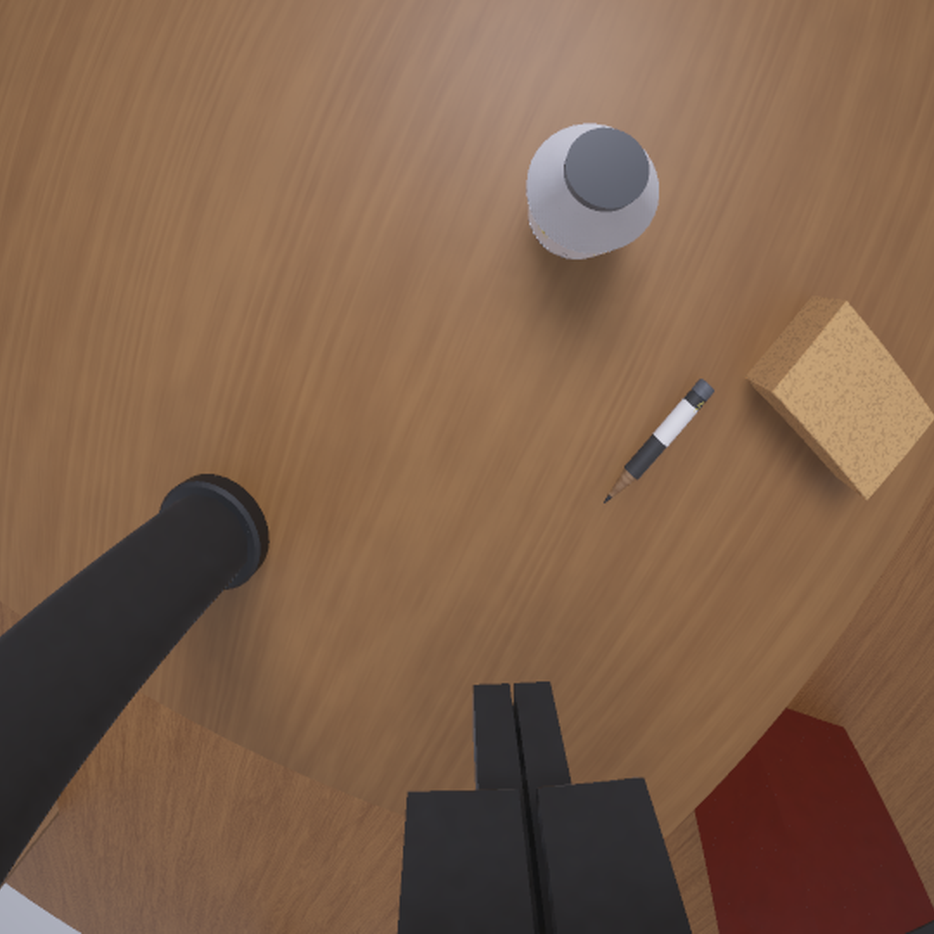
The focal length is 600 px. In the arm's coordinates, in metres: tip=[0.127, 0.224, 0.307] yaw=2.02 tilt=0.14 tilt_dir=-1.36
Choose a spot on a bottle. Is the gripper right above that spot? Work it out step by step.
Bottle: at (597, 184)
Going straight down, the gripper lands at: (526, 409)
Error right in the image ≈ 0.028 m
Error up in the image ≈ 0.118 m
Image right, in the arm's axes = (cos(yaw), sin(yaw)) = (cos(2.02), sin(2.02)) = (-0.434, 0.901)
Image up, in the arm's axes = (-sin(yaw), cos(yaw)) = (-0.901, -0.434)
Move = error right × image right + error up × image up = 0.028 × (-0.434, 0.901) + 0.118 × (-0.901, -0.434) = (-0.118, -0.026) m
Target = tip + move = (0.127, 0.224) + (-0.118, -0.026) = (0.009, 0.198) m
Distance to move = √((-0.118)² + (-0.026)²) = 0.121 m
Lined up (within 0.02 m)? 0.121 ≥ 0.02, so no
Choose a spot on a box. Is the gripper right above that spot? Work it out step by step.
Box: at (843, 393)
Going straight down, the gripper lands at: (526, 409)
Error right in the image ≈ 0.192 m
Error up in the image ≈ 0.024 m
Image right, in the arm's axes = (cos(yaw), sin(yaw)) = (cos(2.02), sin(2.02)) = (-0.434, 0.901)
Image up, in the arm's axes = (-sin(yaw), cos(yaw)) = (-0.901, -0.434)
Move = error right × image right + error up × image up = 0.192 × (-0.434, 0.901) + 0.024 × (-0.901, -0.434) = (-0.105, 0.163) m
Target = tip + move = (0.127, 0.224) + (-0.105, 0.163) = (0.022, 0.387) m
Distance to move = √((-0.105)² + 0.163²) = 0.194 m
Lined up (within 0.02 m)? 0.194 ≥ 0.02, so no
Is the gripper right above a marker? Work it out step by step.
Marker: at (663, 436)
Going straight down, the gripper lands at: (526, 409)
Error right in the image ≈ 0.087 m
Error up in the image ≈ -0.014 m
Image right, in the arm's axes = (cos(yaw), sin(yaw)) = (cos(2.02), sin(2.02)) = (-0.434, 0.901)
Image up, in the arm's axes = (-sin(yaw), cos(yaw)) = (-0.901, -0.434)
Move = error right × image right + error up × image up = 0.087 × (-0.434, 0.901) + (-0.014) × (-0.901, -0.434) = (-0.025, 0.084) m
Target = tip + move = (0.127, 0.224) + (-0.025, 0.084) = (0.102, 0.308) m
Distance to move = √((-0.025)² + 0.084²) = 0.088 m
Lined up (within 0.02 m)? 0.088 ≥ 0.02, so no
